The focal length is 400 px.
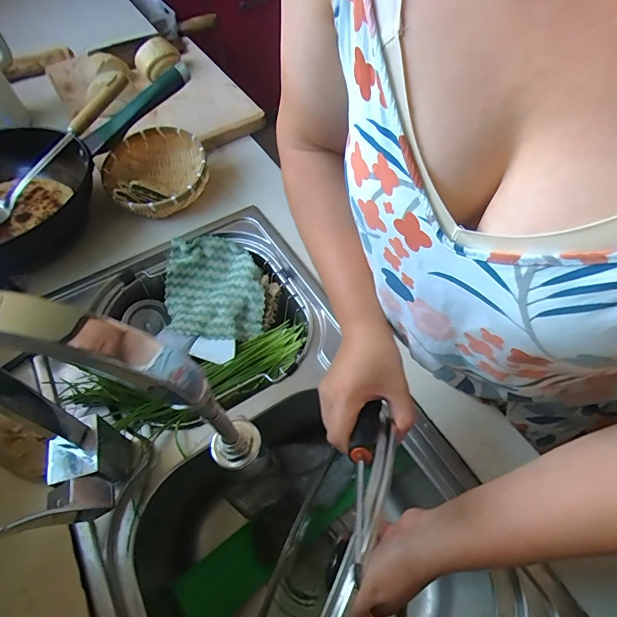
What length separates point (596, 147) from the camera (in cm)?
18.1

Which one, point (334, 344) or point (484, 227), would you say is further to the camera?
point (334, 344)

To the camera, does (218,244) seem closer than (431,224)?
No

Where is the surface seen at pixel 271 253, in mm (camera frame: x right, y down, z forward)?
(-60, -90, 655)

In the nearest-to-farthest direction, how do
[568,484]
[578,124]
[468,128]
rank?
[578,124]
[468,128]
[568,484]

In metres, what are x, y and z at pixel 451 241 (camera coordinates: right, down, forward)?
(0.086, -0.040, 0.242)

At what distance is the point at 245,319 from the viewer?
2.133 feet

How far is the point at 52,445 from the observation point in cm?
38.8

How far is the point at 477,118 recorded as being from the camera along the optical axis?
21.4cm

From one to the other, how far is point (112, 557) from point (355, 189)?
45.2cm

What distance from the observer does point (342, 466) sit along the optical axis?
1.931ft

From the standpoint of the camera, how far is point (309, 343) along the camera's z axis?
1.864ft

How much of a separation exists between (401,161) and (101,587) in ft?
1.63

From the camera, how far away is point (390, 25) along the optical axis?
211 millimetres

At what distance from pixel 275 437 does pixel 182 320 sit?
0.762 feet

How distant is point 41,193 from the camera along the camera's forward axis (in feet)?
2.31

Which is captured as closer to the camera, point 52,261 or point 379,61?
point 379,61

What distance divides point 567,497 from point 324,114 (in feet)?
1.14

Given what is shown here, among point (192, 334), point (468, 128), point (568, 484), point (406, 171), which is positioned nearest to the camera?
point (468, 128)

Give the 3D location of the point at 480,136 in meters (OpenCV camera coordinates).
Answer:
(0.094, -0.094, 0.220)

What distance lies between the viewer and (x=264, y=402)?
52.5 centimetres

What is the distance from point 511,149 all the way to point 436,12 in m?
0.08

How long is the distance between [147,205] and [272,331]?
0.28 metres
